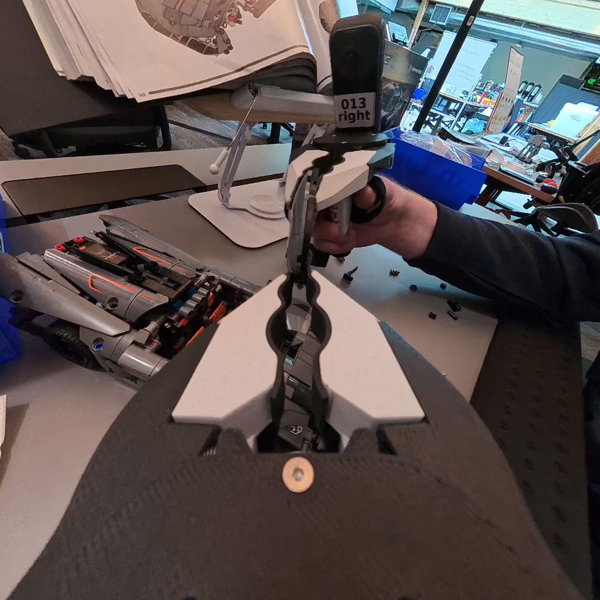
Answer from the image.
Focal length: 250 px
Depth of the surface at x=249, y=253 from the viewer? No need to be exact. ~36 centimeters
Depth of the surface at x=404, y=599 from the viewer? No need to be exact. ~4 centimeters
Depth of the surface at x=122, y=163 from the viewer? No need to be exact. ~45 centimeters
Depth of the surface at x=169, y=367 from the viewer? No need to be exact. ~8 centimeters
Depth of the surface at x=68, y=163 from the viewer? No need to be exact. ~41 centimeters
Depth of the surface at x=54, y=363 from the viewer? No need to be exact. ~21 centimeters
